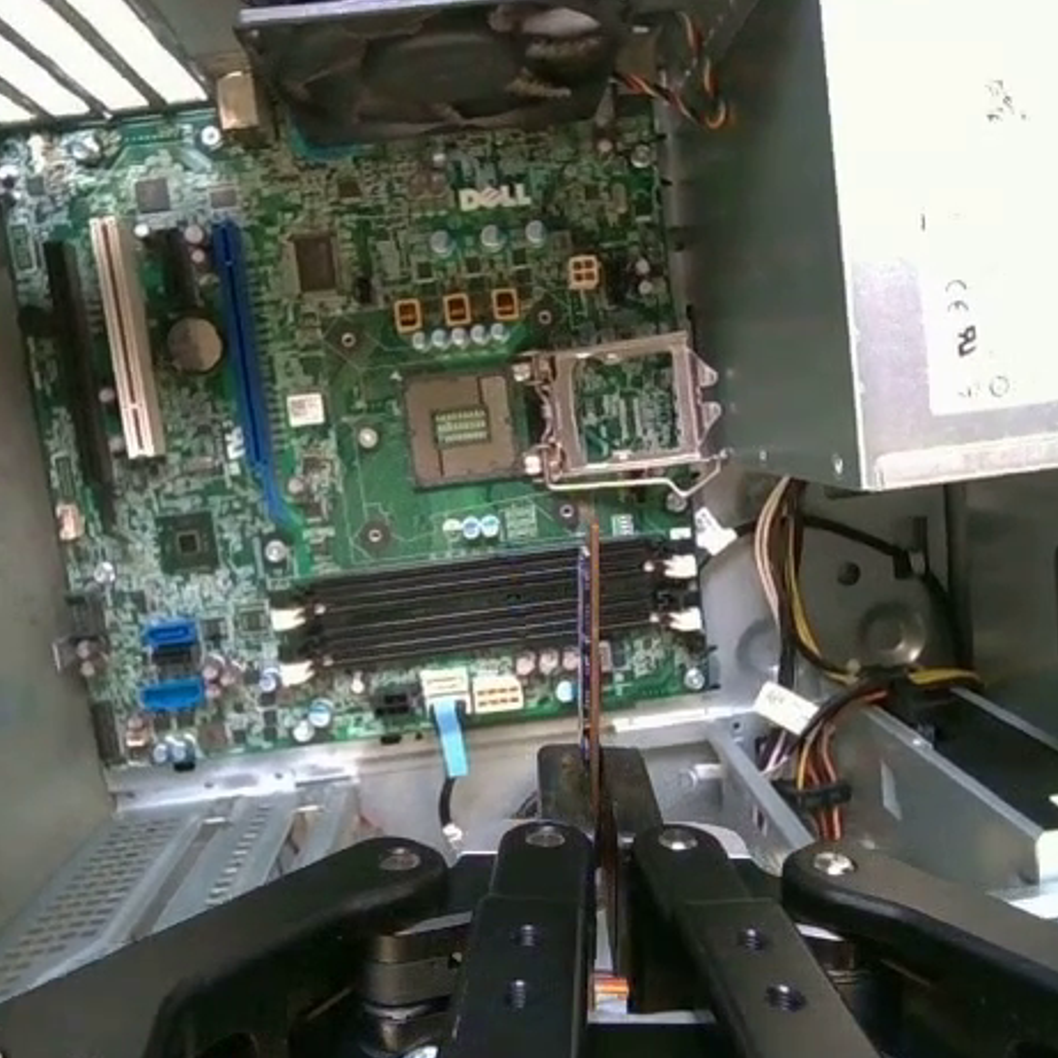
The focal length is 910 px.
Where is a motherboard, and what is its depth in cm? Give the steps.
Position in the image: (349, 386)
Opposite edges: (47, 457), (705, 374)
Size in pixels = sqrt((705 - 47)^2 + (457 - 374)^2) = 663 px
Actual size ≈ 25.0 cm
Depth = focal length * actual size / size in pixels = 910 * 25.0 / 663 = 34.3 cm
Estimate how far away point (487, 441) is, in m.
0.350
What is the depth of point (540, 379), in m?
0.345
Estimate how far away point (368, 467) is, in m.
0.351
